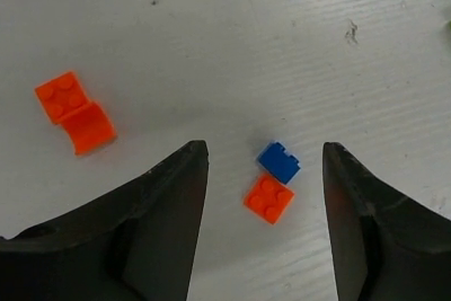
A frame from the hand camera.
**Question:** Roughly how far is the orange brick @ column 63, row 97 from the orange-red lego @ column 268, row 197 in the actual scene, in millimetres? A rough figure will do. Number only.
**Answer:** 92

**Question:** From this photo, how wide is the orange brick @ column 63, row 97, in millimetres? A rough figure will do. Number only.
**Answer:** 16

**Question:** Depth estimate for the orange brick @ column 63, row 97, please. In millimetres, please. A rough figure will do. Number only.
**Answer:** 174

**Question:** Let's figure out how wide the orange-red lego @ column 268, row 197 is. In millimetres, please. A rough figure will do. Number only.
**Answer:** 15

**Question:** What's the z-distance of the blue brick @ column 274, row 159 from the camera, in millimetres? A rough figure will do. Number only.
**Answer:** 183

